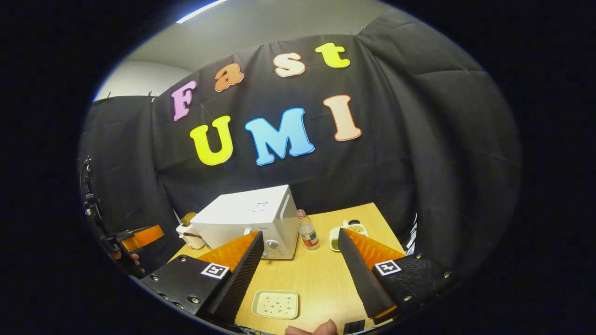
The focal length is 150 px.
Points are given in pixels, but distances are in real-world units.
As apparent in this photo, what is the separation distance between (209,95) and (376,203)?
131.6 centimetres

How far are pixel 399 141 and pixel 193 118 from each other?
130.8cm

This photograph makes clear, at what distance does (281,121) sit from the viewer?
0.742 meters

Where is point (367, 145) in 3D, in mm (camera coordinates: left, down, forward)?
(-363, -152, 718)

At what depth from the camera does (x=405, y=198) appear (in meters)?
0.731

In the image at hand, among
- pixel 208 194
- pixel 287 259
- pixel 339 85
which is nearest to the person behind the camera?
pixel 287 259

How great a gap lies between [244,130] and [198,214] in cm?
55.9

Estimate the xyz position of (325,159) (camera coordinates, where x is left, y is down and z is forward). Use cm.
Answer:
(-13.9, -6.6, 76.1)

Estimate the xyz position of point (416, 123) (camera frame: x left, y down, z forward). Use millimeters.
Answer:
(-577, -268, 522)

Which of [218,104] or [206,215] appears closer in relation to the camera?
[206,215]

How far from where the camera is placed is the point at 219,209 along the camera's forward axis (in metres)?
0.562

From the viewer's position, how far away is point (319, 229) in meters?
0.643

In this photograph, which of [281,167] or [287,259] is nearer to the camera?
[287,259]

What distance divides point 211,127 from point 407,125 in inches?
44.21

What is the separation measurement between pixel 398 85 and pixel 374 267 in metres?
0.899

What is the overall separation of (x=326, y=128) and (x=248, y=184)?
0.568 metres

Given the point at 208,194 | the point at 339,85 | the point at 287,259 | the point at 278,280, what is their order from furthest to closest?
the point at 208,194 → the point at 339,85 → the point at 287,259 → the point at 278,280

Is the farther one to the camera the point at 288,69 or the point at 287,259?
the point at 288,69

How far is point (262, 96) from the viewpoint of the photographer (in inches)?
28.29

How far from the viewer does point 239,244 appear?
0.111m

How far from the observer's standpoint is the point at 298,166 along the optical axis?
0.785 metres

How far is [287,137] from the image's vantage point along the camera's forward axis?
75.6 centimetres

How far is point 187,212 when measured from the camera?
0.920 meters
